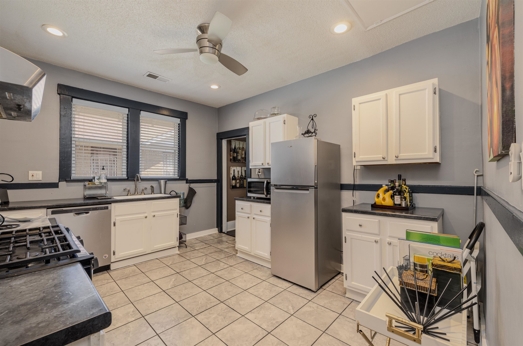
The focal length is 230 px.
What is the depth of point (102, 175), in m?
3.359
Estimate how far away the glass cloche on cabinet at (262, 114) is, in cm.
384.6
